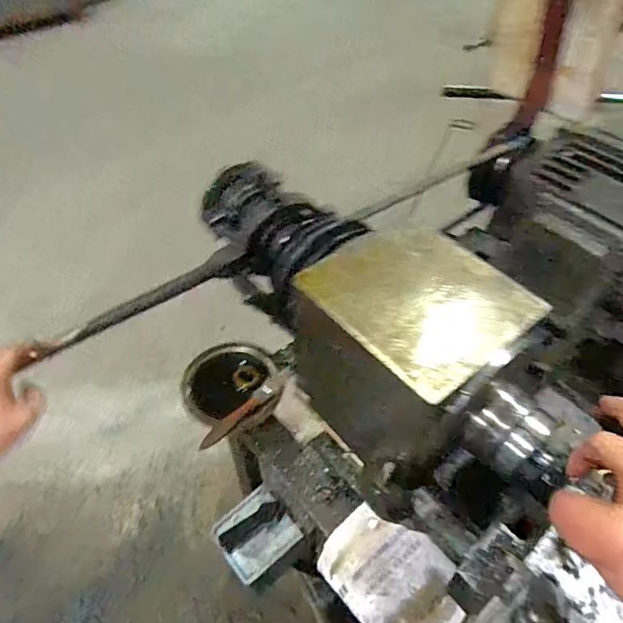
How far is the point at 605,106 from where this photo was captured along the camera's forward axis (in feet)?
4.284

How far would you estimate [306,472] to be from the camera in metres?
0.650

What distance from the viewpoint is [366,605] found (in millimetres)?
556

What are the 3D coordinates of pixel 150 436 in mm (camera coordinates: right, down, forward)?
(-475, 370, 1449)

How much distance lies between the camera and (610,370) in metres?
0.771

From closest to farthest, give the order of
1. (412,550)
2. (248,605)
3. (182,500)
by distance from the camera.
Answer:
(412,550) → (248,605) → (182,500)

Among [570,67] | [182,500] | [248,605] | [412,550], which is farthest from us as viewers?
[182,500]

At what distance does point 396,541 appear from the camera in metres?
0.557

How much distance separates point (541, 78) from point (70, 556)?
1.517 metres

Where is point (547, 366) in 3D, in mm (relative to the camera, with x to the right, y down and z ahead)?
(301, 71, 627)

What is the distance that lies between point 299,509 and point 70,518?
3.266 ft

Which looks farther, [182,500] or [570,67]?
[182,500]

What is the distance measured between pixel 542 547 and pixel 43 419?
137.2cm

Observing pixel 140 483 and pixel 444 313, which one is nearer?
pixel 444 313

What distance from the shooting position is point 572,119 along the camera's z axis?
808 mm

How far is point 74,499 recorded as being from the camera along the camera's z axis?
1.357 m

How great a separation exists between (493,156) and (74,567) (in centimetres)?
136.1

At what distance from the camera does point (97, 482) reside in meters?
1.392

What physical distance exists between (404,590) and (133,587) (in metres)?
0.969

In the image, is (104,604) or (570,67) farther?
(104,604)

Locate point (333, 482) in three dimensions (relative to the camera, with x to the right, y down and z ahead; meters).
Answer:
(0.028, 0.219, 0.629)

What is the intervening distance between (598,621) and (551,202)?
426 mm

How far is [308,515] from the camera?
2.048 ft
